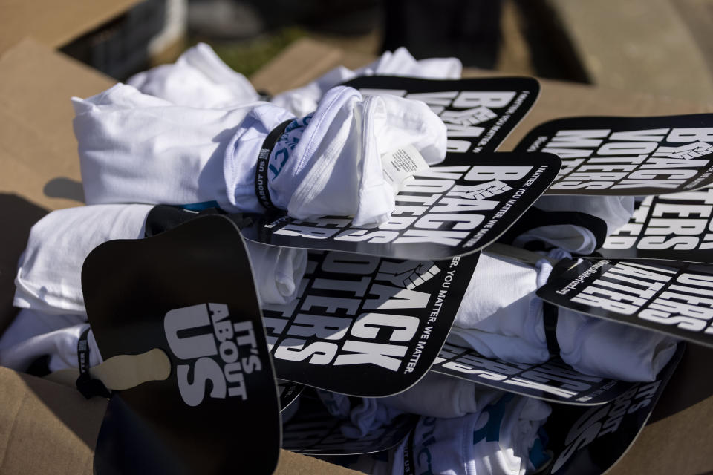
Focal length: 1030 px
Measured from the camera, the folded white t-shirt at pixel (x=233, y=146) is 0.830 m away.
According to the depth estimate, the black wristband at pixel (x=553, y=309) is 0.766 m from the camera.
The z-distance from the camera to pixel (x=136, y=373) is 0.761 m.
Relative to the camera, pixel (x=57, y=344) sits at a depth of 0.856 m.
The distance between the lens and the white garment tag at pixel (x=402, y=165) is 0.806 m.
